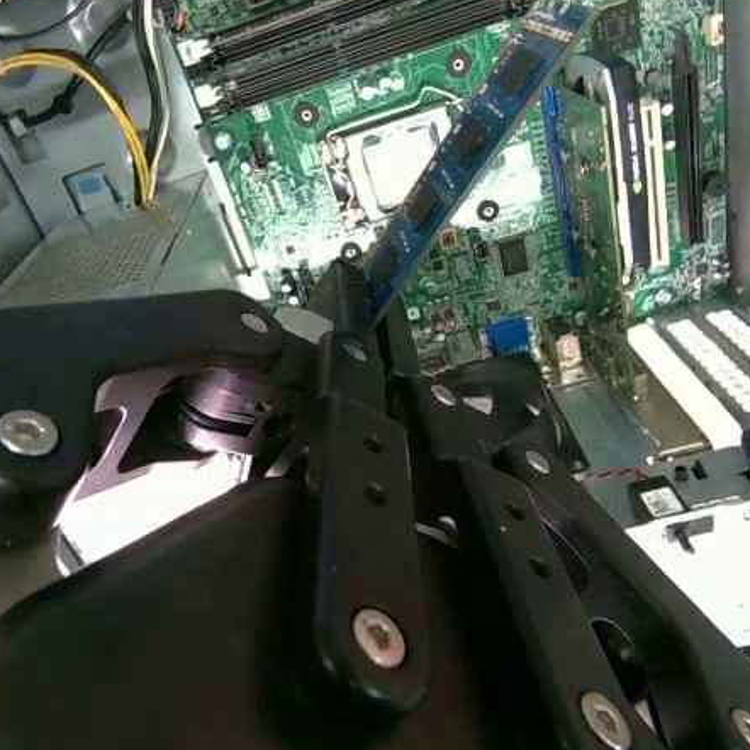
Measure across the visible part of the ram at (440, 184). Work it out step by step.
Actual span ≈ 7.3 cm
Opposite edges: (368, 287), (568, 3)
Apparent span = sqrt((568 - 368)^2 + (287 - 3)^2) = 347 px
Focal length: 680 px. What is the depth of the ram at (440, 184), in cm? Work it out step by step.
Depth = focal length * actual span / apparent span = 680 * 7.3 / 347 = 14.3 cm
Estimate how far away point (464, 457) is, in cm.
10.5
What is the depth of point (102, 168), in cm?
35.3
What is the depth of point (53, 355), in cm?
8.7
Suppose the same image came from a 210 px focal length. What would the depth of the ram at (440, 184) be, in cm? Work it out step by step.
Depth = focal length * actual span / apparent span = 210 * 7.3 / 347 = 4.4 cm
